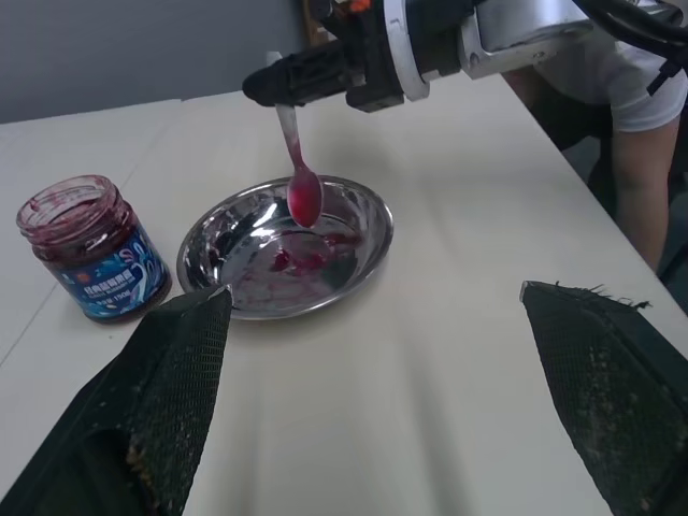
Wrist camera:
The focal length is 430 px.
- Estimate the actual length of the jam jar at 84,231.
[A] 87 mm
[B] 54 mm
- [A]
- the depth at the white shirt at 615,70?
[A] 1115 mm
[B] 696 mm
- [B]
